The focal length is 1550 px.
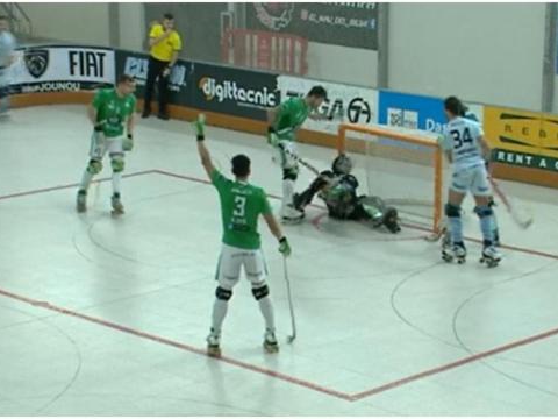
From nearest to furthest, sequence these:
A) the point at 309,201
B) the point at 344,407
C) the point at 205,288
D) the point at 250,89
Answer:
1. the point at 344,407
2. the point at 205,288
3. the point at 309,201
4. the point at 250,89

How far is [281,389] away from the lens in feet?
44.4

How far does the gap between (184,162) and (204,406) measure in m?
11.2

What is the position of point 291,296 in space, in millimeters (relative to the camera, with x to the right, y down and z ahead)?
(130, 921, 16531)

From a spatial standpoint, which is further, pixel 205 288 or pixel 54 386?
pixel 205 288

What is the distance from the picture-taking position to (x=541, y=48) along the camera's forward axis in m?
25.9

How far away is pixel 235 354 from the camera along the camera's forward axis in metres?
14.5

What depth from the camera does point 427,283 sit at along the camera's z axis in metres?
17.1

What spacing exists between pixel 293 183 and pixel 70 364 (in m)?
6.63

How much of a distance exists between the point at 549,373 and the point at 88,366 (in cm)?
417

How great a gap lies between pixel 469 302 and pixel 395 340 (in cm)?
161

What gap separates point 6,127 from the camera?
88.6ft

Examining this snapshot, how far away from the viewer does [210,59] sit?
32.0 m

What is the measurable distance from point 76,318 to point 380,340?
3107 mm

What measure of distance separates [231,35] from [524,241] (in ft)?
44.4

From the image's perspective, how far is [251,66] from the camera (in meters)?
30.7

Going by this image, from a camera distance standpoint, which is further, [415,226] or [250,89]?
[250,89]

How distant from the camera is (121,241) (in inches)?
745

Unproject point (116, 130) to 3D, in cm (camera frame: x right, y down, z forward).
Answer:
(-209, -101, 2001)

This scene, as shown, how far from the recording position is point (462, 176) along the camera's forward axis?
17.4 meters

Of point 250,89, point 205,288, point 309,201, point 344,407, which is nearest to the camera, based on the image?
point 344,407

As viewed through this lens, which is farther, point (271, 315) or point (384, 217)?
point (384, 217)

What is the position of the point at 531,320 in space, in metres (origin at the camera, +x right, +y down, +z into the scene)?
(2.55, 1.12, 15.66)
